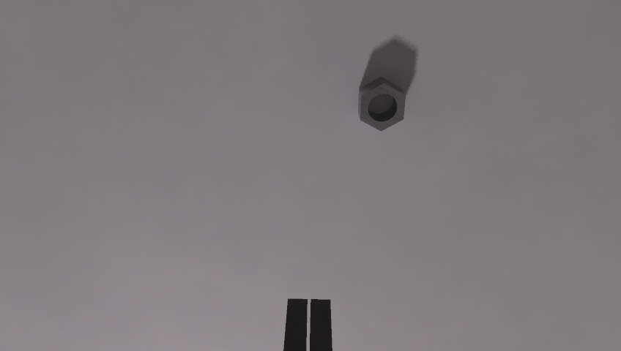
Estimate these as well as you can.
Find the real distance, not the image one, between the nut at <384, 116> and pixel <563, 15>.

7.0 centimeters

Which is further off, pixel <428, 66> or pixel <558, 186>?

pixel <558, 186>

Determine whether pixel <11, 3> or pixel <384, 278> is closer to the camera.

pixel <11, 3>

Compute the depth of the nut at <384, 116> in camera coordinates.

16.4 centimeters

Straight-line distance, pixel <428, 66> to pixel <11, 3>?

14.7 centimeters

